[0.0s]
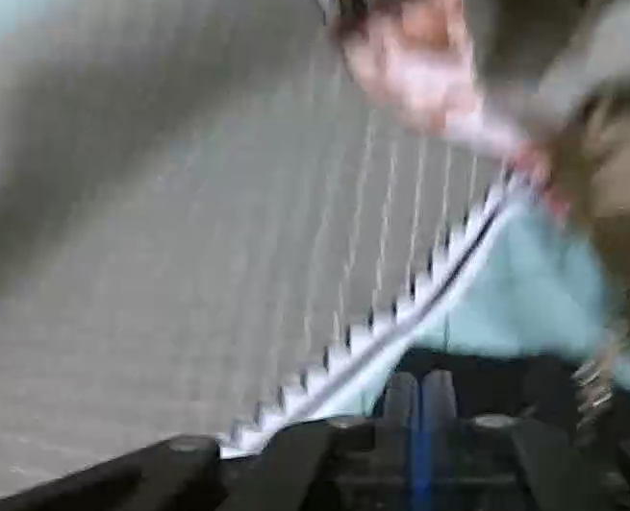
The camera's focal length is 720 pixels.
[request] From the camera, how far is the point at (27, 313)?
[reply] 28.9 cm.
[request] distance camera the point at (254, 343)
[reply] 24.1 cm.
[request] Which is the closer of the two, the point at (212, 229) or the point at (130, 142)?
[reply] The point at (212, 229).
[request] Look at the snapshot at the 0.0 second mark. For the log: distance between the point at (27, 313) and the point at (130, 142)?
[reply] 9.1 cm.
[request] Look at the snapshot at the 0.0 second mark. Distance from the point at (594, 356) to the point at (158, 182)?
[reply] 19.4 cm.
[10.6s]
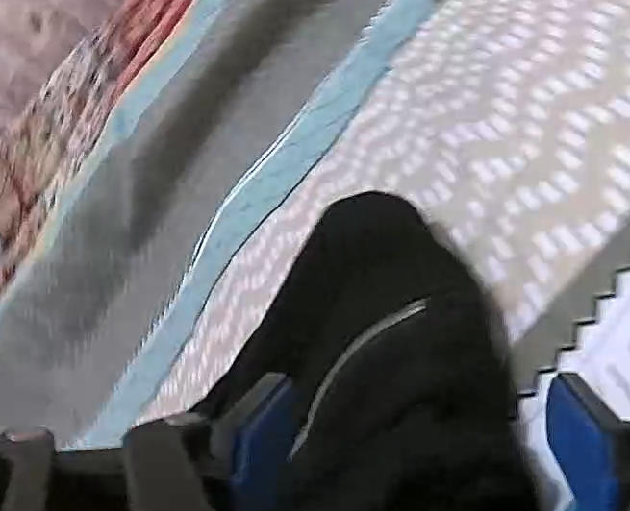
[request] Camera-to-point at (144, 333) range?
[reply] 59.9 cm.
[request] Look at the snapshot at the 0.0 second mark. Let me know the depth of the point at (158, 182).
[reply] 30.5 cm.
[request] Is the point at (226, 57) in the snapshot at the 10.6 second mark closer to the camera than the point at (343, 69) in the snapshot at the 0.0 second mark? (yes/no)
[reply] No.
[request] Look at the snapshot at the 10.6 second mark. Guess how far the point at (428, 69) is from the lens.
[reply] 36.4 cm.
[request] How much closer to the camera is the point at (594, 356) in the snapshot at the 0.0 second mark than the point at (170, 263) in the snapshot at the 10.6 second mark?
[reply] 42.8 cm.
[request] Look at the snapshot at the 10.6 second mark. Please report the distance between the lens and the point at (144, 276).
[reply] 66.6 cm.
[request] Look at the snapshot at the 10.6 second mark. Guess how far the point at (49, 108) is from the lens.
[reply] 110.2 cm.
